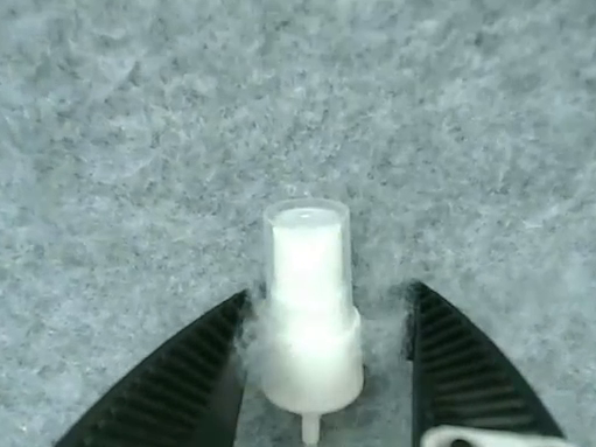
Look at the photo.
If you measured from the camera, how much farther would the point at <155, 241> be than the point at <484, 393>? Round it.

It's 3 cm deeper.

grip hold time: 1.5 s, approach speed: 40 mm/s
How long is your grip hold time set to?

Your grip hold time is set to 1.5 s.

Work out how far the grey tabletop seen at <92, 121> is from the camera's viewpoint. Round it.

That's 11 cm.

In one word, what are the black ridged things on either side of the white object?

Fingers

From the viewpoint of this shot, is the point at <435, 308> under 5 cm away? Answer yes or no.

No.

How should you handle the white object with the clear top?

Close your fingers on it gently and evenly so that you don't crush it or tip it over.

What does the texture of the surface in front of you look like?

It has a mottled, fuzzy texture, a bit like felt.

